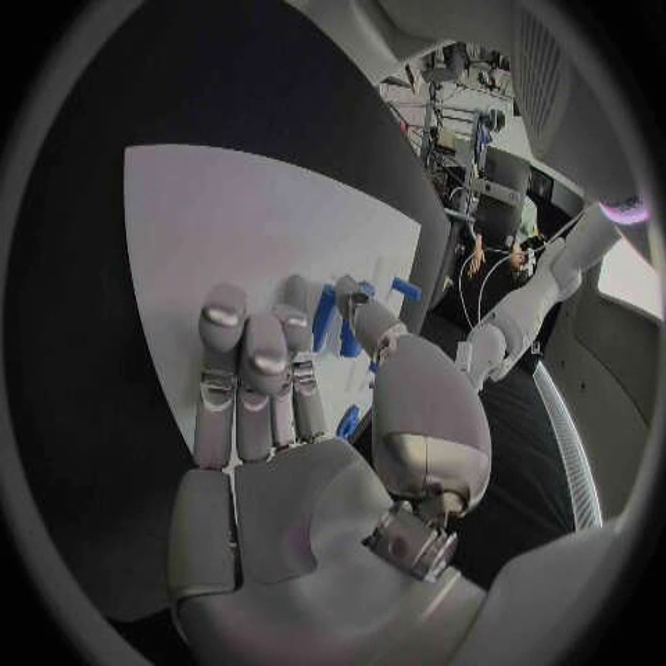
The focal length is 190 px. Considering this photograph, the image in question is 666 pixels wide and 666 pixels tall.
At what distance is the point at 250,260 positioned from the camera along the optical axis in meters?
0.101

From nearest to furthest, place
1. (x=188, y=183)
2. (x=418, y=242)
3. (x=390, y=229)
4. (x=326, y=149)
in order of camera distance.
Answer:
(x=188, y=183)
(x=326, y=149)
(x=390, y=229)
(x=418, y=242)

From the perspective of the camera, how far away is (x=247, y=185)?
0.082 m

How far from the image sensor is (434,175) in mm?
1111

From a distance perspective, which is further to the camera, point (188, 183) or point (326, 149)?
point (326, 149)

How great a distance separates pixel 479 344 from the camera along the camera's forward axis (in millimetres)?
321

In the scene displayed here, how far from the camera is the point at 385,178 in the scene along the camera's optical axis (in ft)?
0.564

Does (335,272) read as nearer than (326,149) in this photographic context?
No

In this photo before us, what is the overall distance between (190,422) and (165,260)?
0.087 meters

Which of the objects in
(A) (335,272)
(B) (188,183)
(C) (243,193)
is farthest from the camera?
(A) (335,272)

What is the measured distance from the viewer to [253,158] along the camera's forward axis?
0.078 metres

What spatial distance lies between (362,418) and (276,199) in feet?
1.591

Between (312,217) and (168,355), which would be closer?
(168,355)

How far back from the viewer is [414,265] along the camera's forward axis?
0.348 metres

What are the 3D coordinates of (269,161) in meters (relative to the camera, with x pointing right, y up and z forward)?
(-0.033, 0.078, 0.086)

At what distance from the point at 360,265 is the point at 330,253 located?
5.0 cm

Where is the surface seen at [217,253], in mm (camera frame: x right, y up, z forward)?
(-58, 34, 85)

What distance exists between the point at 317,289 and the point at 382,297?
0.133 m

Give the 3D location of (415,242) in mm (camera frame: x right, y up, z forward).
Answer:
(162, 134, 307)

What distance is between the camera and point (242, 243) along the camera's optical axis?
0.093 m

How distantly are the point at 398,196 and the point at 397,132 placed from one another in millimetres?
67

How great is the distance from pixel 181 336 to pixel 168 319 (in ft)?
0.035

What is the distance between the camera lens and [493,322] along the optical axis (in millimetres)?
324
